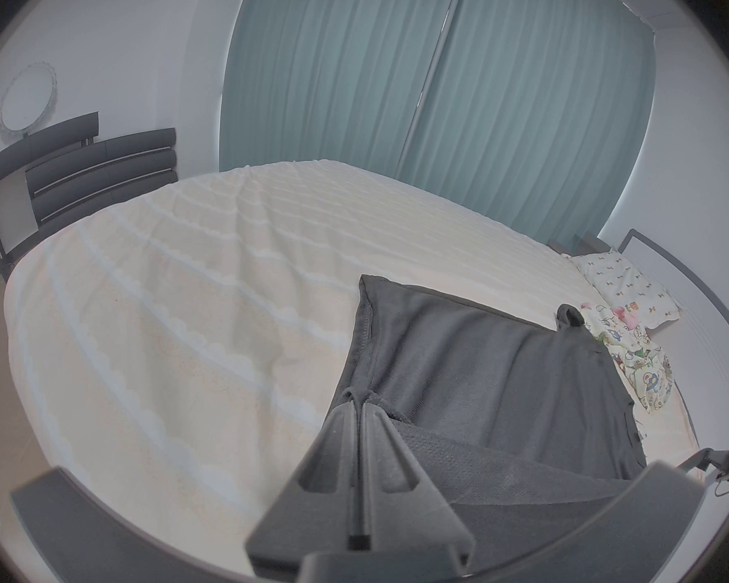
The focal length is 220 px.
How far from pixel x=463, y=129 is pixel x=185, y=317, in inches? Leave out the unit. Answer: 65.8
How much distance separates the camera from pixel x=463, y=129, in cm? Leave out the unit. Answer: 114.3
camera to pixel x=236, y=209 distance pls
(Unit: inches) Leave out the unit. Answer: 14.2
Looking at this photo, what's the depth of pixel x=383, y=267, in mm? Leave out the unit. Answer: 333
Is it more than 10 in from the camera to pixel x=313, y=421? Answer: nope
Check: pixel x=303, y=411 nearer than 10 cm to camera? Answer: nope
